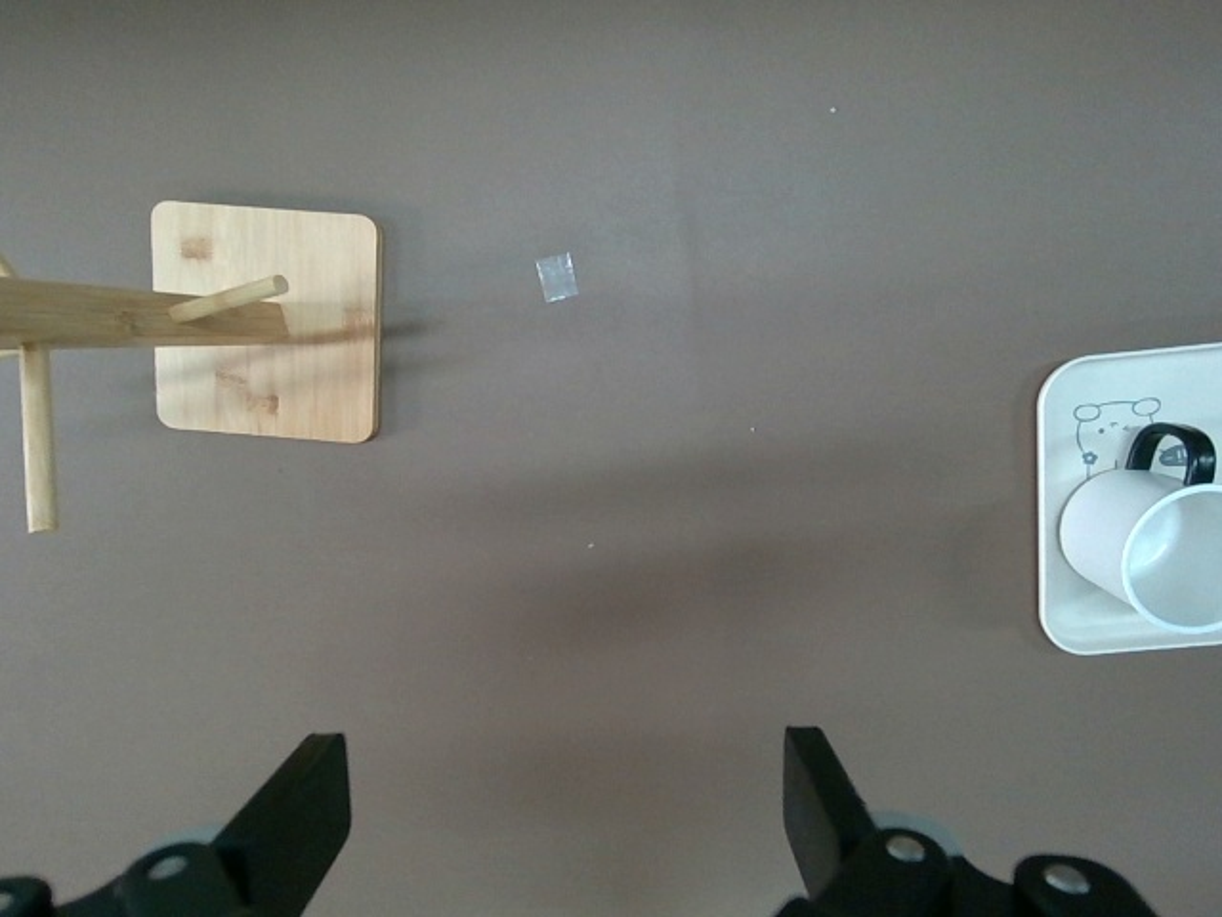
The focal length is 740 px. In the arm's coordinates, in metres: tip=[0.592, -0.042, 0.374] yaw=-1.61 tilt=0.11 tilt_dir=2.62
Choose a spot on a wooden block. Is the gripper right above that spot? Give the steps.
Wooden block: at (312, 386)
Going straight down, the gripper lands at: (630, 455)
Error right in the image ~ -0.229 m
Error up in the image ~ 0.053 m
Image right, in the arm's axes = (cos(yaw), sin(yaw)) = (cos(-1.61), sin(-1.61)) = (-0.039, -0.999)
Image up, in the arm's axes = (-sin(yaw), cos(yaw)) = (0.999, -0.039)
Move = error right * image right + error up * image up = -0.229 * (-0.039, -0.999) + 0.053 * (0.999, -0.039) = (0.062, 0.227) m
New position = tip + move = (0.592, -0.042) + (0.062, 0.227) = (0.654, 0.185) m
Distance to move = sqrt(0.062**2 + 0.227**2) = 0.235 m
Lined up (within 0.02 m)? 0.235 >= 0.02, so no
